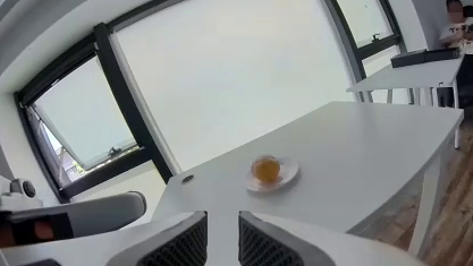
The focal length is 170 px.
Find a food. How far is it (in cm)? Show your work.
Pixel: (265, 169)
Edge pixels: (251, 169), (279, 169)
Span in pixels = 279 - 251 = 28 px
Real span ≈ 6.7 cm
Distance from the camera = focal length * real span / span in pixels = 170 * 6.7 / 28 = 40.7 cm
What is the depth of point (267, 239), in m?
0.073
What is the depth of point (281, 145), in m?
0.589
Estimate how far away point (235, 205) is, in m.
0.385
